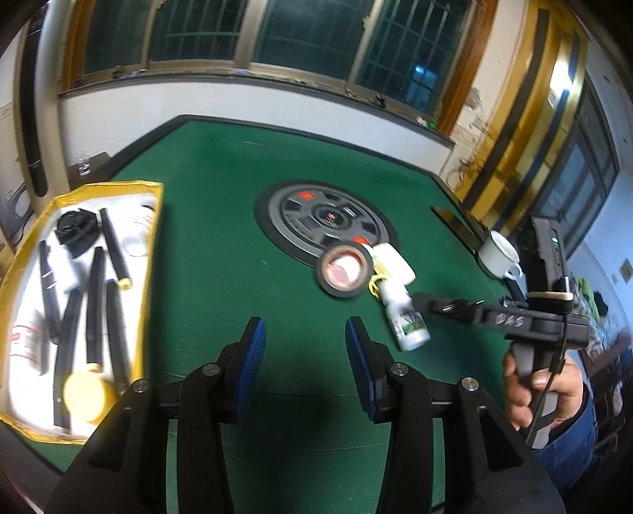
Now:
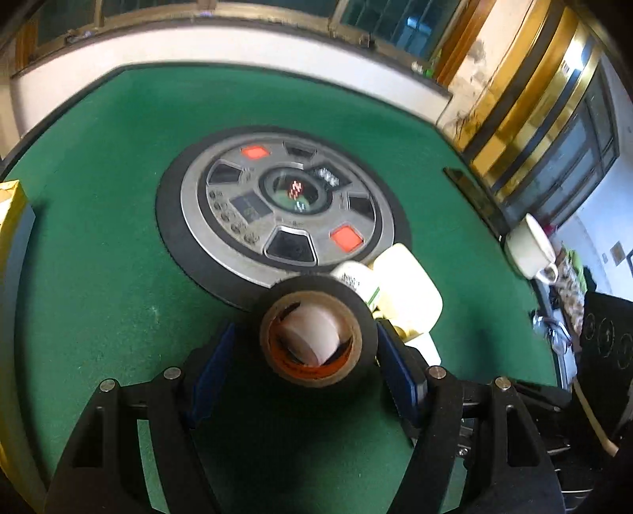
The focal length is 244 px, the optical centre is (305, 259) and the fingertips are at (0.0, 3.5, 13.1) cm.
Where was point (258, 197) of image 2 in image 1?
[312, 219]
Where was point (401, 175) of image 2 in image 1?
[398, 212]
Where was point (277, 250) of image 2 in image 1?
[324, 243]
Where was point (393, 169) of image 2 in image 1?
[393, 208]
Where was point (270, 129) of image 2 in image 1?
[313, 182]
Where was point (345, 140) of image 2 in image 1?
[361, 190]
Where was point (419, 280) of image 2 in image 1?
[399, 260]
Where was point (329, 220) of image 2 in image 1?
[350, 232]
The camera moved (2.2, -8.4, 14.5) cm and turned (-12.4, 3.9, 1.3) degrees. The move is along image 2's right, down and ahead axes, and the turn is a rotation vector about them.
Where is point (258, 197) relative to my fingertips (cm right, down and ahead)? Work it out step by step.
Match in image 1: (312, 219)
Lens distortion: small
Corrected for the turn = (312, 219) rotated by (12.4, -3.9, -1.3) degrees = (294, 162)
Parallax in x = 294 - 258 = 36 px
Pixels from centre = 294 - 305 = -11 px
Depth = (focal length * move right - pixels from centre * move ahead) / parallax = (244 * 2.2 - (-11) * 14.5) / 36 = (536.8 - (-159.5)) / 36 = 696.3 / 36 = 19.3 cm
Right of the camera ≈ -3.9 cm
Down from the camera ≈ -5.1 cm
Offset = (right, down, depth) - fingertips = (-3.9, -5.1, 19.3) - (0.0, 3.5, 13.1) = (-3.9, -8.6, 6.2) cm
Between the fingers? no
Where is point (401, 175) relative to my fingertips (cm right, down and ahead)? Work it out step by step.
Match in image 1: (398, 212)
Lens distortion: too large to triangulate
Depth ≈ 28.9 cm
Right of the camera ≈ 12.6 cm
Down from the camera ≈ -11.0 cm
Offset = (right, down, depth) - fingertips = (12.6, -11.0, 28.9) - (0.0, 3.5, 13.1) = (12.6, -14.5, 15.8) cm
Between the fingers? no
